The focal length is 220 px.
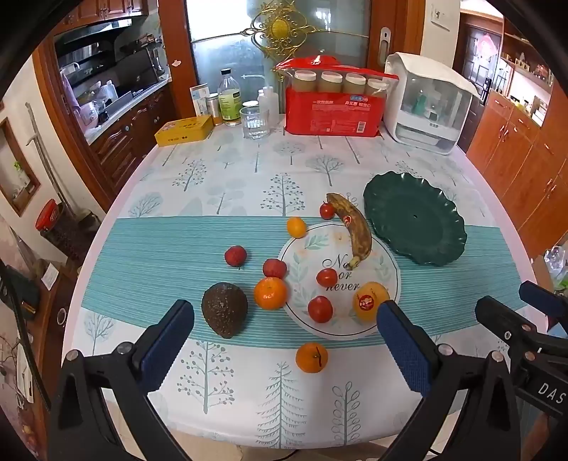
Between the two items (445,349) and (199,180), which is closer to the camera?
(445,349)

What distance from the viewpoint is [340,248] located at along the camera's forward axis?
1.167ft

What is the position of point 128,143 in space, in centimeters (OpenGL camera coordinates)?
(-114.9, 72.1, -121.2)

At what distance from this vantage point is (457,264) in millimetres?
324

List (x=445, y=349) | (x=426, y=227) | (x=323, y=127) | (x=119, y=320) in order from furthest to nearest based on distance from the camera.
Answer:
(x=323, y=127) → (x=426, y=227) → (x=119, y=320) → (x=445, y=349)

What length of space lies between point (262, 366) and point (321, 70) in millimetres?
632

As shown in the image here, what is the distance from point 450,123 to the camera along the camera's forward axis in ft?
1.493

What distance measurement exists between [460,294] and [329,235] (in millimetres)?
276

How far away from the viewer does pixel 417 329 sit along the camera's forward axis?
0.076 metres

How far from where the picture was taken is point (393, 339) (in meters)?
0.087

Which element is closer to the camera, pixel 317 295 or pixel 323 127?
pixel 317 295

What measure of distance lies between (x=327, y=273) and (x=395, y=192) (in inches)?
10.33

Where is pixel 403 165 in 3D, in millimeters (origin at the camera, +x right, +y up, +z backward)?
(326, 201, -498)

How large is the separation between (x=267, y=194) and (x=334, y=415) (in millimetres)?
400

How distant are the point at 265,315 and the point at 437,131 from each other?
684 mm

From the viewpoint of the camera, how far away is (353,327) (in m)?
0.279

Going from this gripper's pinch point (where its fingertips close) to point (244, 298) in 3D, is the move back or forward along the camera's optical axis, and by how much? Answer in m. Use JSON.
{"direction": "forward", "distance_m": 0.143}

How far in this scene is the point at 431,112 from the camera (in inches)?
17.86

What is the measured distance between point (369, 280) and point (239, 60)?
0.771 m

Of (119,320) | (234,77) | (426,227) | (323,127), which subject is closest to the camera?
(119,320)

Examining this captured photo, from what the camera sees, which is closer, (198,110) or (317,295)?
(317,295)

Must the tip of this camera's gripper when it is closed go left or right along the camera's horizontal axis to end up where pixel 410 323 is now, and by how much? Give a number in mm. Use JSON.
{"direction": "right", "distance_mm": 58}

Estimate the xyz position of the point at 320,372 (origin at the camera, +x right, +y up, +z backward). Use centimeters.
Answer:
(4.9, -17.2, -24.5)

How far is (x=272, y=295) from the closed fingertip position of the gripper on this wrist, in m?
0.151

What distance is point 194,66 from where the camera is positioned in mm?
534

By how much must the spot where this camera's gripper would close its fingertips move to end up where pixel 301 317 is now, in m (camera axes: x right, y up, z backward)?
(0.027, -0.074, -0.160)

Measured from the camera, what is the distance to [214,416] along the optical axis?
20.6 centimetres
